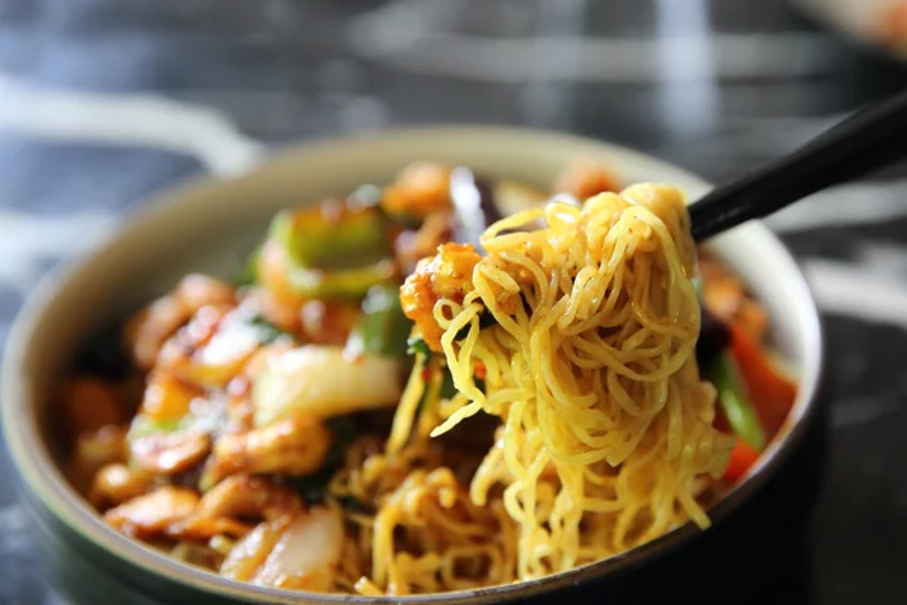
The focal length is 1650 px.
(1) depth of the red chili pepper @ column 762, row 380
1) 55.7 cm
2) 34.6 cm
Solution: 2) 34.6 cm
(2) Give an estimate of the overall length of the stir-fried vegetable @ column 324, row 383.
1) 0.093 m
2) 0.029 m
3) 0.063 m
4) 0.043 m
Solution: 2) 0.029 m
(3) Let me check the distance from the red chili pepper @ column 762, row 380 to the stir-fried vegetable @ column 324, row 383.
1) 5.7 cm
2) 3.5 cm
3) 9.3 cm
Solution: 3) 9.3 cm
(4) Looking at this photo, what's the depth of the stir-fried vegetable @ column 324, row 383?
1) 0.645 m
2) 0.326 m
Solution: 2) 0.326 m
